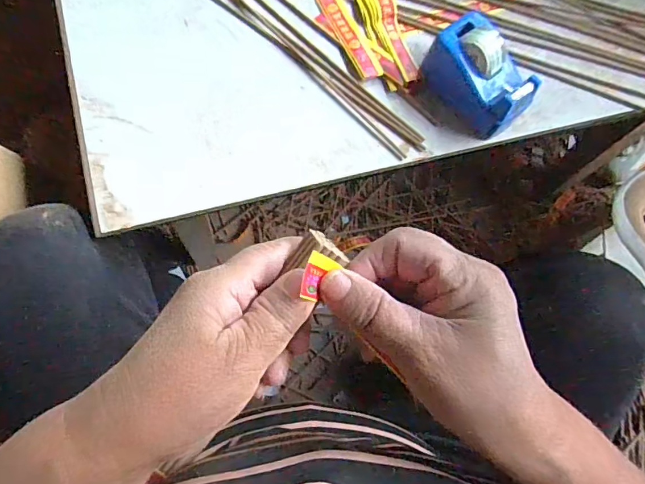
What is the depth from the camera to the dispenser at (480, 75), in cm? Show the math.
Opposite edges: (439, 33), (518, 117)
Real span parallel to the image plane ≈ 10.6 cm
Span in pixels = √((518 − 439)² + (117 − 33)²) = 115 px
Focal length ≈ 460 px
Distance = focal length × real span ÷ span in pixels = 460 × 10.6 ÷ 115 = 42.4 cm
